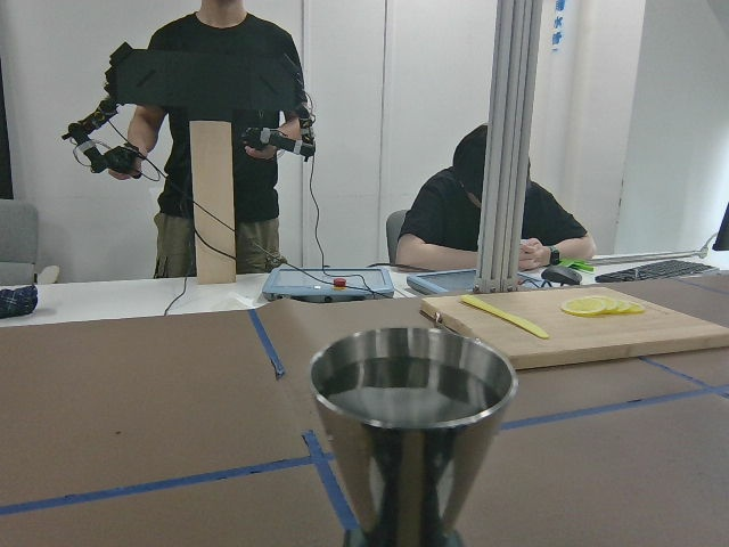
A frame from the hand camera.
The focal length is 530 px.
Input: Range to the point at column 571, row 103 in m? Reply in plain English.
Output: It's roughly 2.72 metres from the lens.
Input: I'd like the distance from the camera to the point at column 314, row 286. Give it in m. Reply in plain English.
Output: Estimated at 1.20 metres.
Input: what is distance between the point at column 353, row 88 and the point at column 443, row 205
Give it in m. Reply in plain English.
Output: That's roughly 1.34 metres.
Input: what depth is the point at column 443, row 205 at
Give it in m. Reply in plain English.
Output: Approximately 1.55 metres.
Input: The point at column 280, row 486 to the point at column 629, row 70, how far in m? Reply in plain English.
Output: Close to 2.65 metres.
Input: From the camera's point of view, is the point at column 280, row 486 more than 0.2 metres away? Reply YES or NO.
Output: YES.
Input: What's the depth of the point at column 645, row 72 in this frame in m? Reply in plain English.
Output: Its depth is about 2.40 metres.
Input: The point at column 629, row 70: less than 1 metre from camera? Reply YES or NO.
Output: NO.
